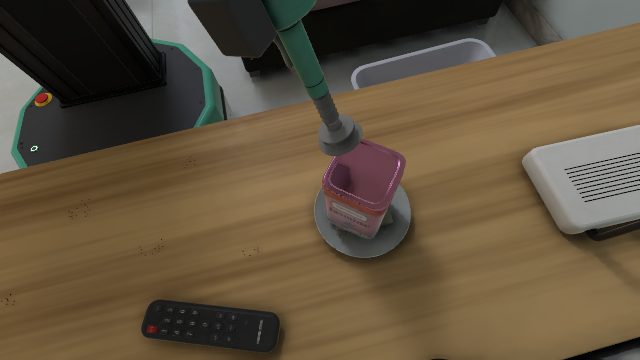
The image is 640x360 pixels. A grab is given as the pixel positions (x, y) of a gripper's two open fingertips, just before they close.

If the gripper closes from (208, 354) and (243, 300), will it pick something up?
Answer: Yes

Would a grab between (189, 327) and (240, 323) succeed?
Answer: No

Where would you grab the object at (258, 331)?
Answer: [[205, 355], [219, 296]]

